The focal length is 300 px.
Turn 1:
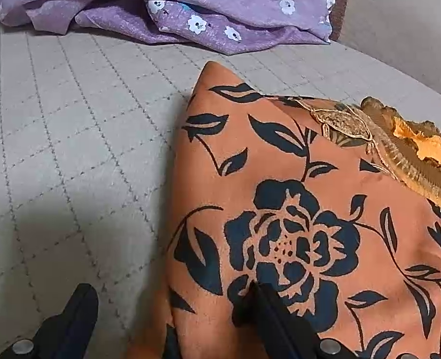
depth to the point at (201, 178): 0.140m
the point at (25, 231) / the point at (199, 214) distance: 0.096m
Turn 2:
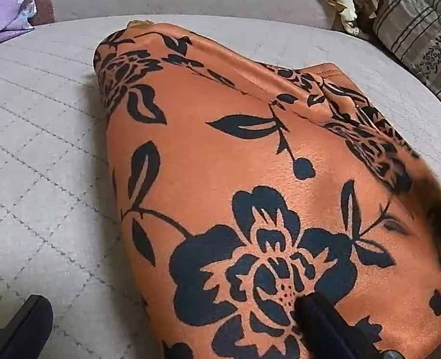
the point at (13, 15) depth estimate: 0.318m
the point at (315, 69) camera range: 0.279m
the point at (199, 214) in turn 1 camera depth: 0.129m
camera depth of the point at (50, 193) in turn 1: 0.150m
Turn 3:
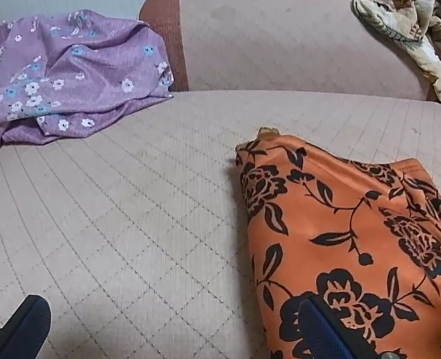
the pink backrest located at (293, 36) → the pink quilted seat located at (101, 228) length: 0.532m
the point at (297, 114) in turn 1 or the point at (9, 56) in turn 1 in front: the point at (297, 114) in turn 1
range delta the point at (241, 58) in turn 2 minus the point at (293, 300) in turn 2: 0.129m
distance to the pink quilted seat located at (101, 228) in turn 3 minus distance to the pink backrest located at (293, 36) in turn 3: -0.273m
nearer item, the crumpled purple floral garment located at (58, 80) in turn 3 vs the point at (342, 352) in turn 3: the point at (342, 352) in turn 3
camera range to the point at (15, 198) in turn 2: 0.150m
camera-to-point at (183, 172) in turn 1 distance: 0.142m
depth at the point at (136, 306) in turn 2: 0.126m
